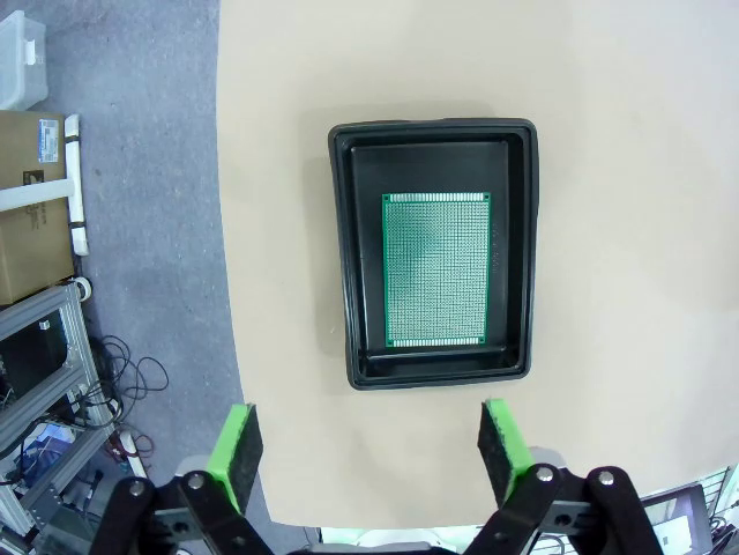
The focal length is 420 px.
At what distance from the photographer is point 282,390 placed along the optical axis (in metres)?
0.347

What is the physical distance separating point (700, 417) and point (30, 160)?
1.610 m

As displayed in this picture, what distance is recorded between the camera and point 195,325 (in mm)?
1285

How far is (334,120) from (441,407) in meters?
0.248

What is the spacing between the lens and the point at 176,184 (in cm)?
114.1

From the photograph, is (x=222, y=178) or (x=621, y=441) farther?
(x=621, y=441)

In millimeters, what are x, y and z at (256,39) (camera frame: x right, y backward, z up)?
(-83, -264, 179)

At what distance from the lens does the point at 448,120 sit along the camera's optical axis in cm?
25.0

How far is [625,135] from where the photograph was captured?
0.902 ft

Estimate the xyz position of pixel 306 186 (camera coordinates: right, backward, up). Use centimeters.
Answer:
(-4.6, -29.6, 7.0)

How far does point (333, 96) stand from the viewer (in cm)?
27.7

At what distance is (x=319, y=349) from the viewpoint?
0.334m

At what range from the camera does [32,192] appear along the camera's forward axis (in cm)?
92.4

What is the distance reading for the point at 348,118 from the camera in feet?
0.922

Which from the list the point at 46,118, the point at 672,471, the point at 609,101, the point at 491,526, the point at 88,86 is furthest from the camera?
the point at 88,86

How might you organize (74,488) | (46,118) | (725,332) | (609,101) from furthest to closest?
(74,488) > (46,118) > (725,332) > (609,101)

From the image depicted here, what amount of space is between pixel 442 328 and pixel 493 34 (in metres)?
0.230

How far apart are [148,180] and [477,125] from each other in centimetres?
118.3

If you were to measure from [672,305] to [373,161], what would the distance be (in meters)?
0.299

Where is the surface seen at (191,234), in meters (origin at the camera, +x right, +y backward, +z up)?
(-0.544, -1.189, 0.149)

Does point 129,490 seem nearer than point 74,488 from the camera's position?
Yes

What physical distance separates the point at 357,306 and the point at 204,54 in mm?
1092

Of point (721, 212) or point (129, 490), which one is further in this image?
point (721, 212)
